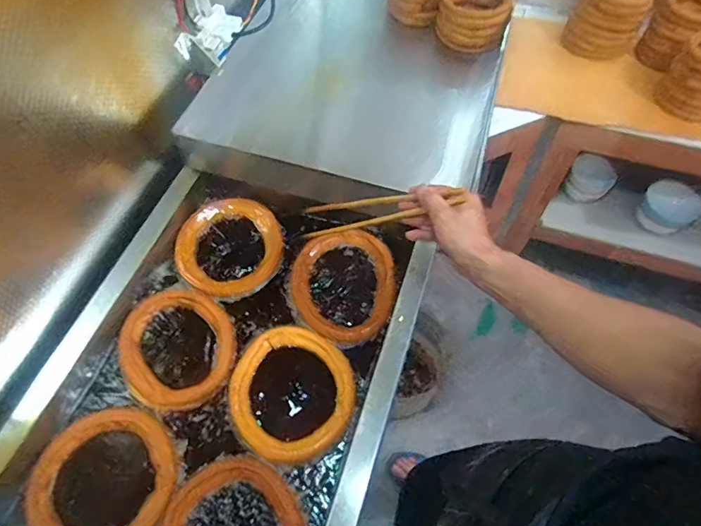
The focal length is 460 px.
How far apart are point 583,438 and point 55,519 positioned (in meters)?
1.49

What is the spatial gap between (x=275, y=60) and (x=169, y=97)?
2.778 feet

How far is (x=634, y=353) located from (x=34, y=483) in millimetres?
871

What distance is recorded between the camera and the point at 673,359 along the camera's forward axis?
1.421ft

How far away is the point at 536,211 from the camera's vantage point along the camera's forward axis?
154.4 cm

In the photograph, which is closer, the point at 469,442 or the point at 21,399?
the point at 21,399

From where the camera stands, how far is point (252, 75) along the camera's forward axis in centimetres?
174.4

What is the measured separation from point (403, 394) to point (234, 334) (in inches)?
33.07

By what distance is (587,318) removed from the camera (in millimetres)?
490

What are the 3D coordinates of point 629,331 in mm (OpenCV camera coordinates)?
(272, 67, 464)

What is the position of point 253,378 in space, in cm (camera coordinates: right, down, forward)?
(-17.9, 21.2, 84.8)

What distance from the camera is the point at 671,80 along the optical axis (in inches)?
45.92

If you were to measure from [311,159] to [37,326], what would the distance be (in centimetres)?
131.9

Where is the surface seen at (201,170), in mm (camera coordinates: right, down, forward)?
(-334, -207, 1015)

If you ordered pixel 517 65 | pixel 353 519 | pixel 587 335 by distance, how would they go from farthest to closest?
pixel 517 65 > pixel 353 519 > pixel 587 335

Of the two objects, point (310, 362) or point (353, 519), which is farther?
point (310, 362)

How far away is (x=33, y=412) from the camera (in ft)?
2.55

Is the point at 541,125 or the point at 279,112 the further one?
the point at 279,112

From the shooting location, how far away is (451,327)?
1582 mm

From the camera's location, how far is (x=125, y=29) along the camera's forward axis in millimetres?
829

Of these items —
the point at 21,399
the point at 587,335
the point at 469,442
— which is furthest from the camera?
the point at 469,442

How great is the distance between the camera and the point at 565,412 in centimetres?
154.4

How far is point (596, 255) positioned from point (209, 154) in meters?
1.34
